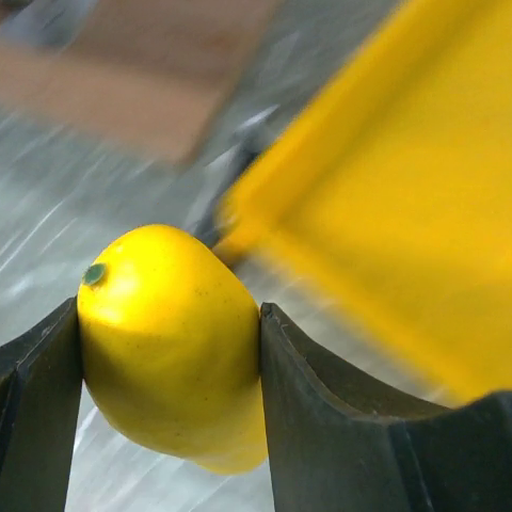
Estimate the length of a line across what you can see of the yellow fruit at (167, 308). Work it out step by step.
Actual span ~ 6.9 cm
Endpoints: (162, 225), (176, 455)
Span in pixels = sqrt((176 - 162)**2 + (455 - 225)**2) = 230 px
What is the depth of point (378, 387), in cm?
8.2
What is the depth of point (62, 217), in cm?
39.0
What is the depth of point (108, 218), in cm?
37.5
